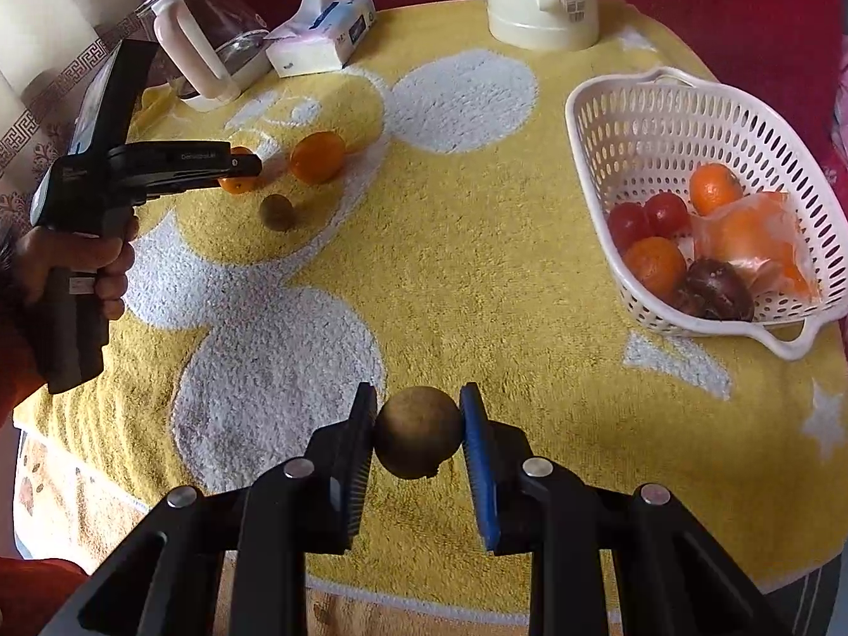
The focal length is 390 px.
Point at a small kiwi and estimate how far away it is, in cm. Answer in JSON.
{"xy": [420, 427], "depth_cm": 10.1}
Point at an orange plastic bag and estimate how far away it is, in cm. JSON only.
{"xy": [743, 232], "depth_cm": 14.9}
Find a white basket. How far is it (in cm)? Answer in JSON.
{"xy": [641, 132], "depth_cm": 20.3}
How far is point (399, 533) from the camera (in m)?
0.162
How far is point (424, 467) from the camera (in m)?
0.101
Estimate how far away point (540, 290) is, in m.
0.210
